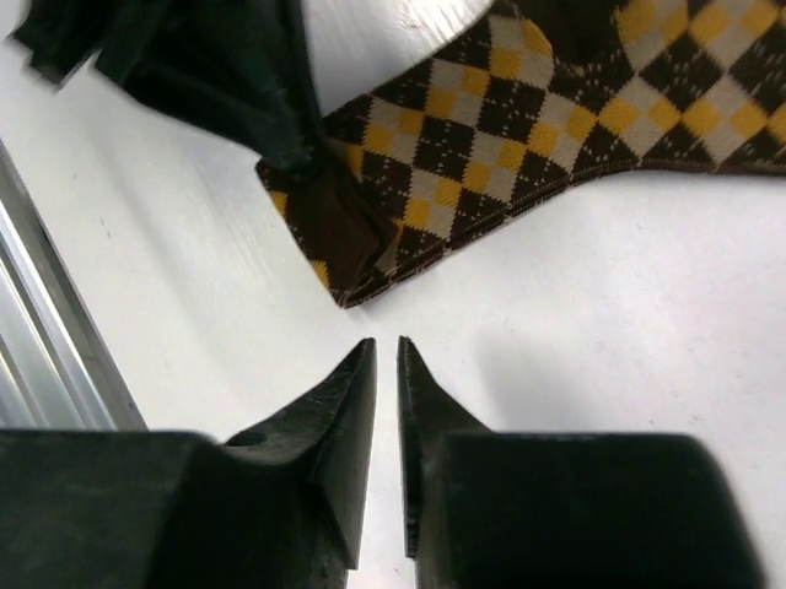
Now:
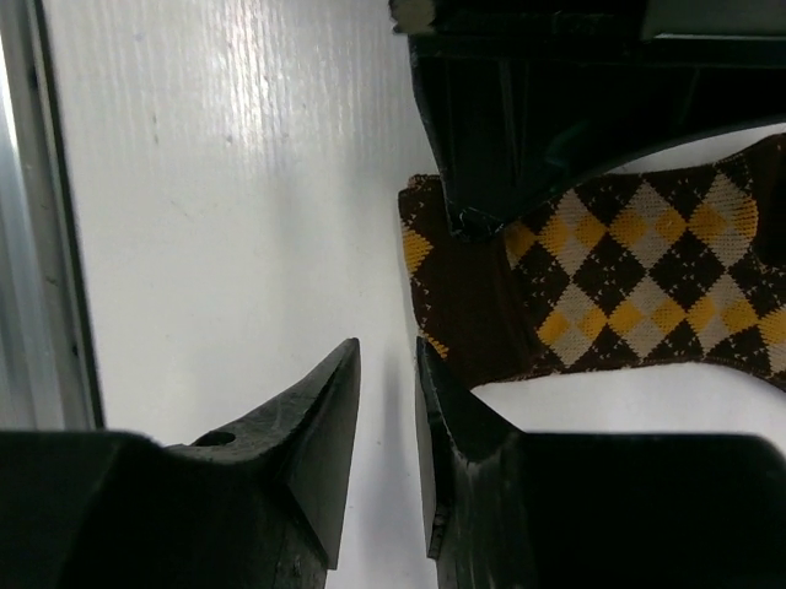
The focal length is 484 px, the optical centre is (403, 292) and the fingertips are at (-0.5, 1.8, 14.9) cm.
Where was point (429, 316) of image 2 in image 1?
[305, 245]
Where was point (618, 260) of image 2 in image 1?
[445, 132]
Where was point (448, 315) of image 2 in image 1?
[317, 239]
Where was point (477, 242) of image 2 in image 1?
[315, 175]
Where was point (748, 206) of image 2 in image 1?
[528, 27]
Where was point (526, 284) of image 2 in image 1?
[374, 187]
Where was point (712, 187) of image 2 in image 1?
[491, 30]
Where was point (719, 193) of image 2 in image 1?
[499, 31]
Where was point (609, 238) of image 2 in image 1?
[429, 118]
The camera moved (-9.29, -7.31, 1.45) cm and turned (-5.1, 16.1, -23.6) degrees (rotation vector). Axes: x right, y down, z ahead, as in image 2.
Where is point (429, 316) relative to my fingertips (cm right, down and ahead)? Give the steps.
Same point in image 1: (305, 245)
Lens distortion: small
With the camera's turn undone = (305, 245) rotated by (5.1, -16.1, 23.6) degrees = (193, 126)
Disparity in x = 193 - 429 = -236 px
Pixels from centre = 193 - 403 = -210 px
Depth = (focal length * move right - pixels from centre * move ahead) / disparity = (484 * (-9.29) - (-210) * 1.45) / (-236) = (-4496.36 - (-304.5)) / (-236) = -4191.86 / (-236) = 17.8 cm
Right of the camera = (x - centre x) * depth / focal length = (429 - 403) * 17.8 / 484 = 1.0 cm
Down from the camera = (y - centre y) * depth / focal length = (316 - 292) * 17.8 / 484 = 0.9 cm
Offset = (right, down, depth) - fingertips = (1.0, 0.9, 17.8) - (-0.5, 1.8, 14.9) = (1.5, -0.9, 2.9) cm
If I closed now, would that point be between the fingertips? no
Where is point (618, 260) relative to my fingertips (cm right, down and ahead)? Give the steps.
Same point in image 1: (445, 132)
Lens distortion: small
With the camera's turn undone = (445, 132) rotated by (5.1, -16.1, 23.6) degrees = (383, 88)
Disparity in x = 383 - 618 = -235 px
Pixels from centre = 383 - 403 = -20 px
Depth = (focal length * move right - pixels from centre * move ahead) / disparity = (484 * (-9.29) - (-20) * 1.45) / (-235) = (-4496.36 - (-29)) / (-235) = -4467.36 / (-235) = 19.0 cm
Right of the camera = (x - centre x) * depth / focal length = (618 - 403) * 19.0 / 484 = 8.4 cm
Down from the camera = (y - centre y) * depth / focal length = (260 - 292) * 19.0 / 484 = -1.3 cm
Offset = (right, down, depth) - fingertips = (8.4, -1.3, 19.0) - (-0.5, 1.8, 14.9) = (8.9, -3.1, 4.1) cm
If I closed now, would that point be between the fingertips? no
